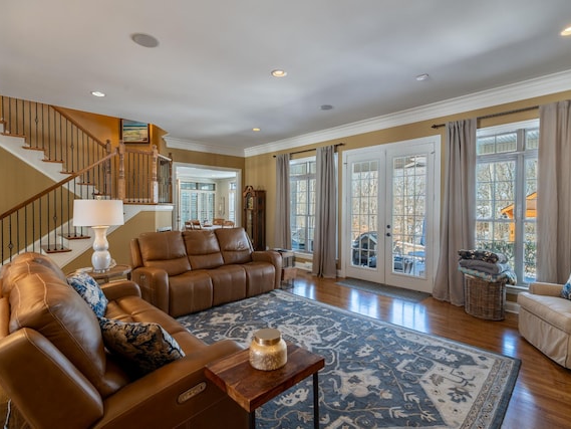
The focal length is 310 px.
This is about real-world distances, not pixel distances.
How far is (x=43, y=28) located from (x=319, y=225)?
15.0 feet

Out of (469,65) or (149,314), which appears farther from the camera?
(469,65)

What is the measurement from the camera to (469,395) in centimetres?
212

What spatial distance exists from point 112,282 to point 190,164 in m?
4.25

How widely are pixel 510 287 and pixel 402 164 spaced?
86.6 inches

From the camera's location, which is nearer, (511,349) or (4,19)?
(4,19)

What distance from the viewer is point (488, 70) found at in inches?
129

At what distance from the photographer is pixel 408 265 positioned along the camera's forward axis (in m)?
4.80

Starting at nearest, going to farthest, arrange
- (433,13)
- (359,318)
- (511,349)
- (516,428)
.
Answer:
1. (516,428)
2. (433,13)
3. (511,349)
4. (359,318)

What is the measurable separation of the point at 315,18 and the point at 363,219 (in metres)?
3.57

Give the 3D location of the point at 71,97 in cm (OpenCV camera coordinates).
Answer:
(-287, -156, 408)

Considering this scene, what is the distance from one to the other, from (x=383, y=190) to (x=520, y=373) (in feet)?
10.2

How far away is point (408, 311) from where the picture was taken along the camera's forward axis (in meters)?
3.78

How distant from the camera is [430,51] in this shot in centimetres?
288

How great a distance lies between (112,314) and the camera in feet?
7.61

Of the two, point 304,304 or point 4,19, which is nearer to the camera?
point 4,19

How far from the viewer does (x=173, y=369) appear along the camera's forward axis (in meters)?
1.34

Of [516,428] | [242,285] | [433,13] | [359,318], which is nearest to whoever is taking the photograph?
[516,428]

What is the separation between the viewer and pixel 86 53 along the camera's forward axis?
9.60 feet

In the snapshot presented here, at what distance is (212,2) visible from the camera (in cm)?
221

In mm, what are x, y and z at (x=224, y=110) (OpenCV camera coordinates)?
(-921, -1567, 4581)

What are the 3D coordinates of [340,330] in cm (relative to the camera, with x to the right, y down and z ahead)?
(58, 121, 320)

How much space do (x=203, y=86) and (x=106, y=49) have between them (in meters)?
1.11
